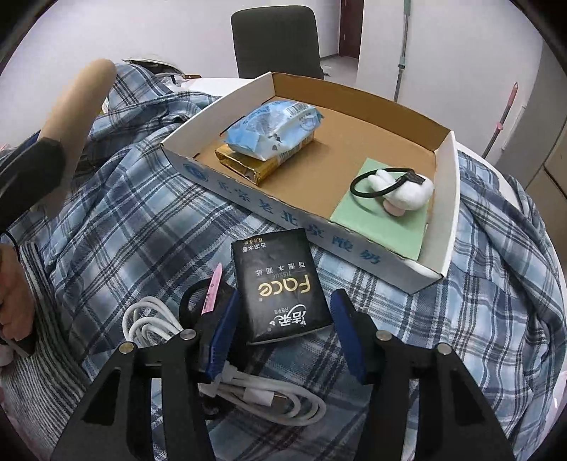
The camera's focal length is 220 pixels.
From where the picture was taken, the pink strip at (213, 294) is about 0.125 m away.
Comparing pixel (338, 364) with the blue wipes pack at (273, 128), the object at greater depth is the blue wipes pack at (273, 128).
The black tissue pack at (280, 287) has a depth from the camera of 0.114 m.
